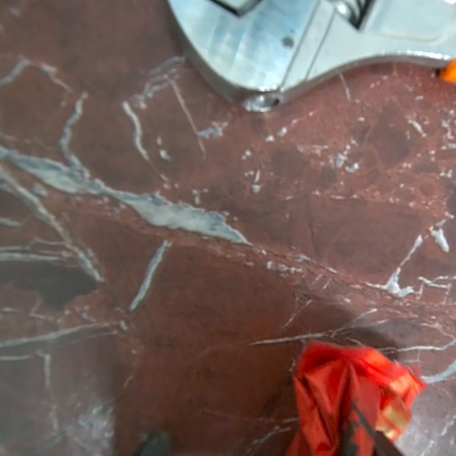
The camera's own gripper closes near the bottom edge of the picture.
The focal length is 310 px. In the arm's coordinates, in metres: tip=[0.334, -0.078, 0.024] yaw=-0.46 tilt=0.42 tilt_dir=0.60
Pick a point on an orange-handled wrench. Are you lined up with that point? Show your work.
Orange-handled wrench: pixel (303, 39)
Spot straight below the gripper: (259, 428)
Gap right in the picture ≈ 0.009 m
Gap up in the picture ≈ 0.107 m
Picture right, in the arm's axes = (cos(yaw), sin(yaw)) = (cos(-0.46), sin(-0.46)) = (0.896, -0.444)
Picture up, in the arm's axes = (-sin(yaw), cos(yaw)) = (0.444, 0.896)
Move = gap right × picture right + gap up × picture up = 0.009 × (0.896, -0.444) + 0.107 × (0.444, 0.896) = (0.056, 0.092) m
New position = tip + move = (0.334, -0.078) + (0.056, 0.092) = (0.390, 0.014) m
Distance to move = √(0.056² + 0.092²) = 0.108 m
Lined up (within 0.02 m)? 0.108 ≥ 0.02, so no
